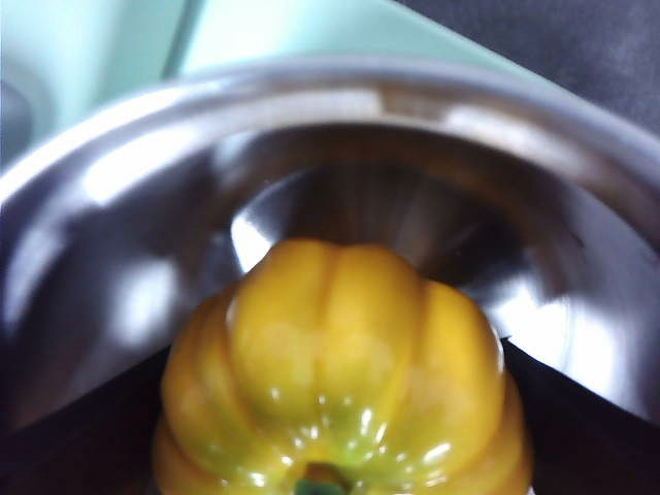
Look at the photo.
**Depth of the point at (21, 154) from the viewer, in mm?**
126mm.

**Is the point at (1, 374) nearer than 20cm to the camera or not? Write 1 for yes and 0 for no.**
1

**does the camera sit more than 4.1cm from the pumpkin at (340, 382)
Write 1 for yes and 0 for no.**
1

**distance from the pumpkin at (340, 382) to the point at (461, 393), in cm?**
2.0cm.

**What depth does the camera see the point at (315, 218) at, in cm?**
13.0cm.

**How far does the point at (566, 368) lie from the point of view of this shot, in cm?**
12.8cm.

